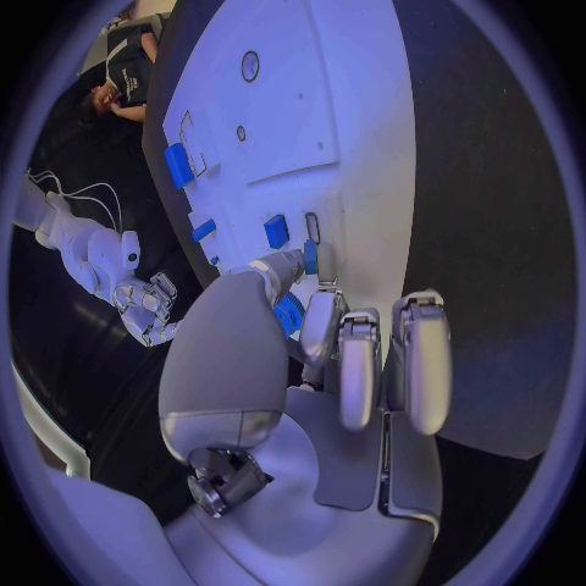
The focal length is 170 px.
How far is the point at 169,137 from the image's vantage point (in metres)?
0.207

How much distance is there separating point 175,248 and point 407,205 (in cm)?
121.7

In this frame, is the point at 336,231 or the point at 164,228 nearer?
the point at 336,231

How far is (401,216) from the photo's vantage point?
0.098 meters

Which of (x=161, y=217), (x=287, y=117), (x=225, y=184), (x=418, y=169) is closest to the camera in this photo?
(x=418, y=169)

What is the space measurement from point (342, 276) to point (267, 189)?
103 millimetres

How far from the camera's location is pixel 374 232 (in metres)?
0.117

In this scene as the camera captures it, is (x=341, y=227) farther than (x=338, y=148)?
Yes

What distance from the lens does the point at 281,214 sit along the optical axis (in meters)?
0.154

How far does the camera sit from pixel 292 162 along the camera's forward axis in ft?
0.381

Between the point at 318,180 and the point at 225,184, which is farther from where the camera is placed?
the point at 225,184

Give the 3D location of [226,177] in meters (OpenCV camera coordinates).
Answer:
(-0.090, -0.119, 0.182)

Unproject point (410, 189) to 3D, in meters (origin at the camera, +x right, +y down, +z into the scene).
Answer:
(0.075, -0.054, 0.085)

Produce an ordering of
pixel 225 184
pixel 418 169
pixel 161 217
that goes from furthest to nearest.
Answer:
pixel 161 217 > pixel 225 184 > pixel 418 169

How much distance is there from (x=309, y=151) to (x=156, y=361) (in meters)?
1.300

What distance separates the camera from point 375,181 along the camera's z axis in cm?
9.6

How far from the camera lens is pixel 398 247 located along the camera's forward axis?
0.363ft

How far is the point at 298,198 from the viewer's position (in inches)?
5.22

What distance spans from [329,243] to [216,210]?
185 mm

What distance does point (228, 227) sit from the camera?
23.7 cm

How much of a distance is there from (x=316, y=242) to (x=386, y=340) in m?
0.113

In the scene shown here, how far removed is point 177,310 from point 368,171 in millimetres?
1318

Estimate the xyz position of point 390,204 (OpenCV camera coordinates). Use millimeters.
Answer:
(65, -50, 99)
